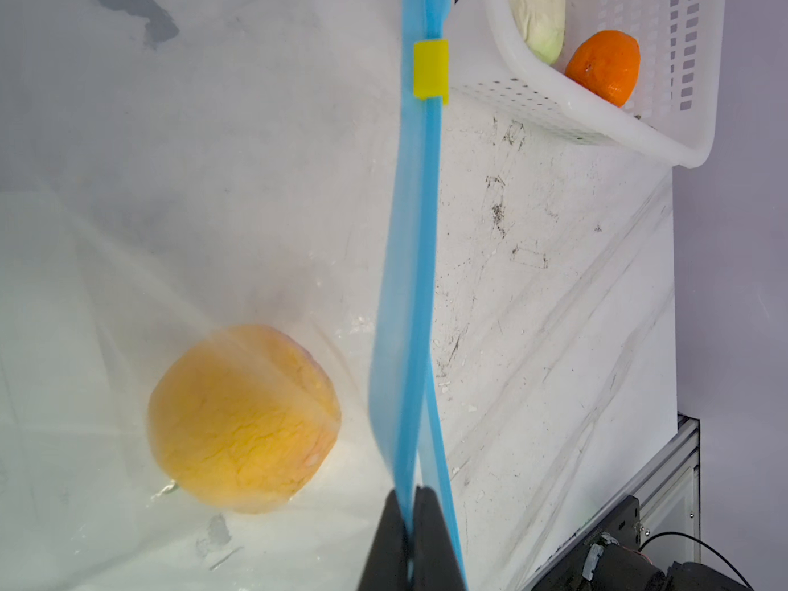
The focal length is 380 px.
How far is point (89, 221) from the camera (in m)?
0.170
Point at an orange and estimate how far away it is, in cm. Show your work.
Pixel: (603, 67)
Endpoints: (580, 45), (636, 78)
Span in pixels = √((636 − 580)² + (78 − 45)²) = 65 px
True span ≈ 5.3 cm
Distance = focal length × true span ÷ span in pixels = 380 × 5.3 ÷ 65 = 31.0 cm
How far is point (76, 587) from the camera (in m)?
0.174
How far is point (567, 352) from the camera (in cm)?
39.1
